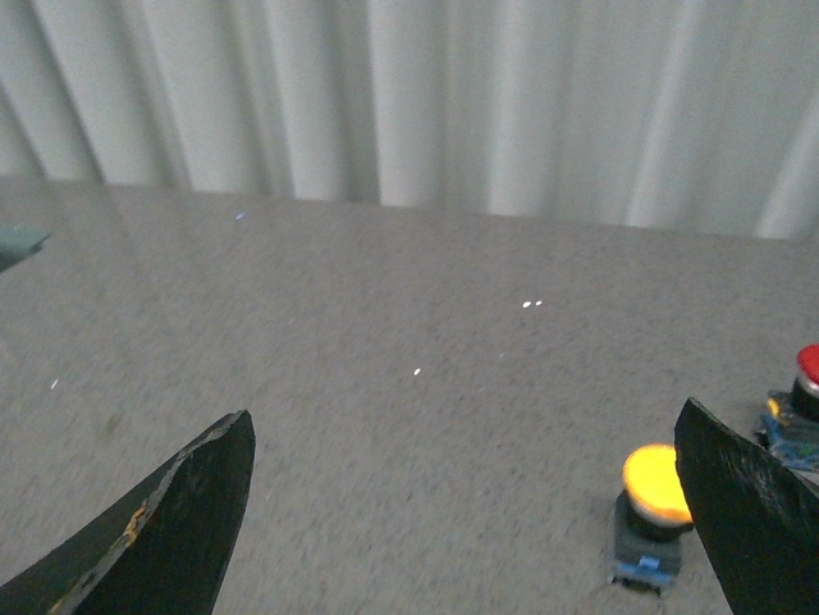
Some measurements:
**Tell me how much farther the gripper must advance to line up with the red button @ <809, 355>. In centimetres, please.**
15.8

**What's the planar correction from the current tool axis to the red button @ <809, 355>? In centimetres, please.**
right by 21.7 / down by 9.3

